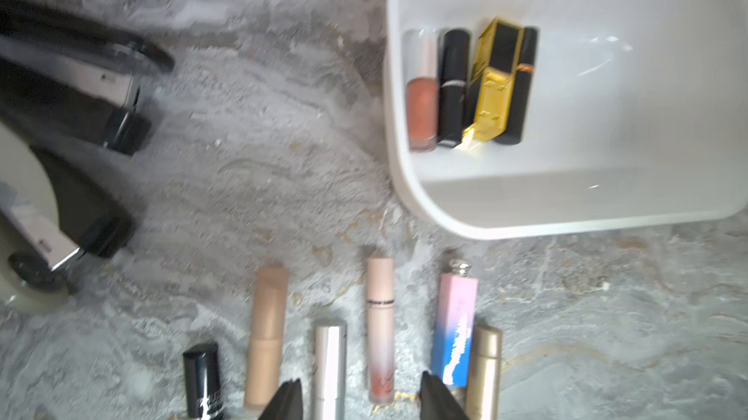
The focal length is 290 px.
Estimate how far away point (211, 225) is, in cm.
19.5
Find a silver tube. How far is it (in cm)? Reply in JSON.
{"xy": [329, 367], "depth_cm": 18.2}
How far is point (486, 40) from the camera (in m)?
0.208
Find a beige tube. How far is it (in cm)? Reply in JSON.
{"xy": [271, 292], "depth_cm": 18.4}
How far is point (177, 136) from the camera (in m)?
0.193
